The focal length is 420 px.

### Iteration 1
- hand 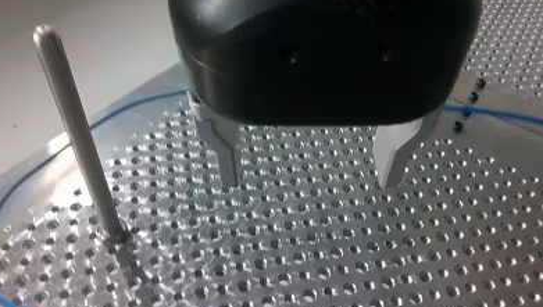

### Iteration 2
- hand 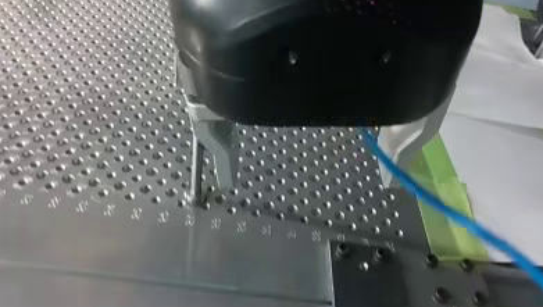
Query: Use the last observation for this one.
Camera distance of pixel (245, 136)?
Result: 40.8 cm
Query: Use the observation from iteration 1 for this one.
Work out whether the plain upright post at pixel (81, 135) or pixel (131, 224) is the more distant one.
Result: pixel (131, 224)
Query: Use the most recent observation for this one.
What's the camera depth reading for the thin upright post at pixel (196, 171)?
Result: 32.1 cm
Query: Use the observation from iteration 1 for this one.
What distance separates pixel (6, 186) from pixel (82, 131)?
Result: 14.5 cm
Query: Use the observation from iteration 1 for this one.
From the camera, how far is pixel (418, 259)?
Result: 30.8 cm
